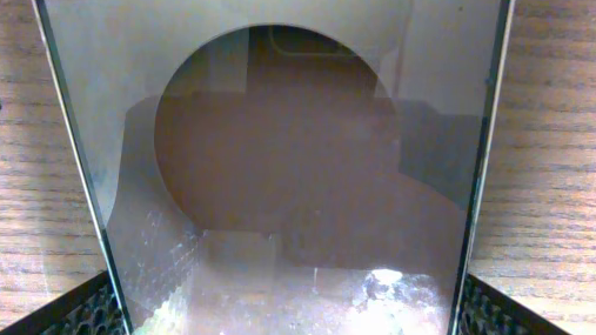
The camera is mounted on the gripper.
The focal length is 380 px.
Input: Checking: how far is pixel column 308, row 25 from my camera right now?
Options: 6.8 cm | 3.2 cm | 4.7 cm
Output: 6.8 cm
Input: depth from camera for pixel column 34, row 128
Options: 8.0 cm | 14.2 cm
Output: 8.0 cm
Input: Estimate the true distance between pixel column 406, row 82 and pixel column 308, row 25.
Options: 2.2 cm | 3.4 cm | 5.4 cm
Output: 2.2 cm
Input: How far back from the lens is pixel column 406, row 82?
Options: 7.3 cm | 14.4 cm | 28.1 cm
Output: 7.3 cm
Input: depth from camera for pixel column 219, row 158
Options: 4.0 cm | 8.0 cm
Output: 8.0 cm
